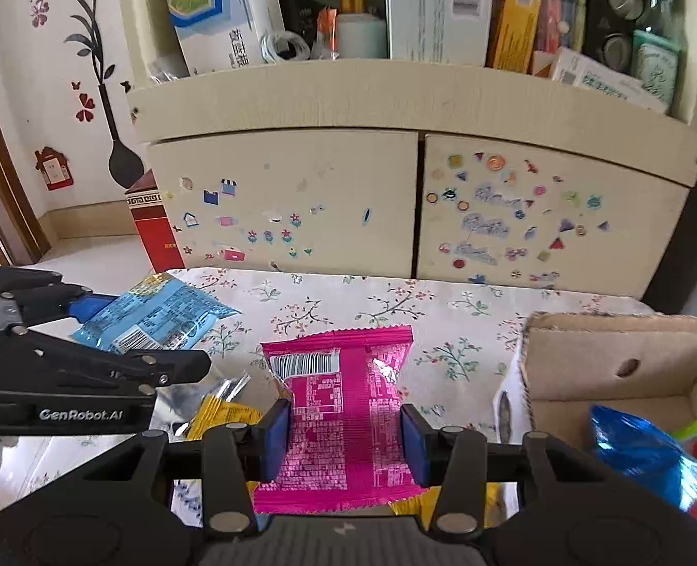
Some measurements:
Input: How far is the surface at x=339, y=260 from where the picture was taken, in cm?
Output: 38.7 centimeters
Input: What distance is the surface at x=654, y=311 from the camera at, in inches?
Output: 13.0 inches
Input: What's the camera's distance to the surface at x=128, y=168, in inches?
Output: 36.1 inches
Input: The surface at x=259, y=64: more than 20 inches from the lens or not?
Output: no
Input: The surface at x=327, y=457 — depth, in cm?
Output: 12.0 centimeters
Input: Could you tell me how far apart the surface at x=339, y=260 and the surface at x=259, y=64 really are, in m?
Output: 0.206 meters
